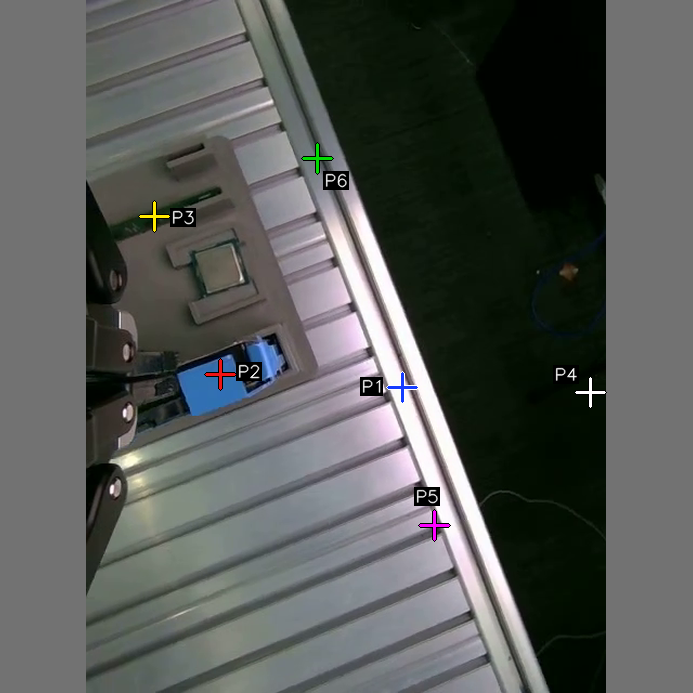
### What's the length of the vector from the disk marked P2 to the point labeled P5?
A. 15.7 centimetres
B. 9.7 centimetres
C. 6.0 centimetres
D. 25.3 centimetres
D

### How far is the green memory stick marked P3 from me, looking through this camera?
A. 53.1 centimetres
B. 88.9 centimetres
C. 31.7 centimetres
C

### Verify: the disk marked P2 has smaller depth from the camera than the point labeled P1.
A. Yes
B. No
A

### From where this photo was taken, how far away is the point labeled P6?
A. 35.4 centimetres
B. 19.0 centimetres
A

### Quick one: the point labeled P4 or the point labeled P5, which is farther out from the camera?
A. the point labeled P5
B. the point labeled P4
B

